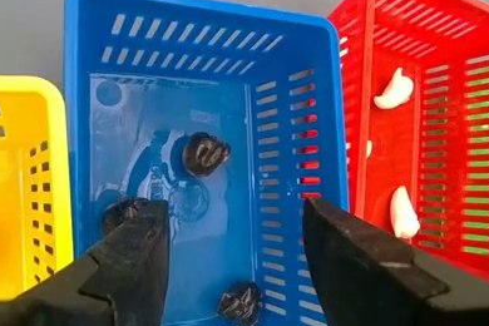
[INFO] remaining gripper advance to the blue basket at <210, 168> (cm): 8.8
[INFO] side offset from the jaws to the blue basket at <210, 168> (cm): left 0.3
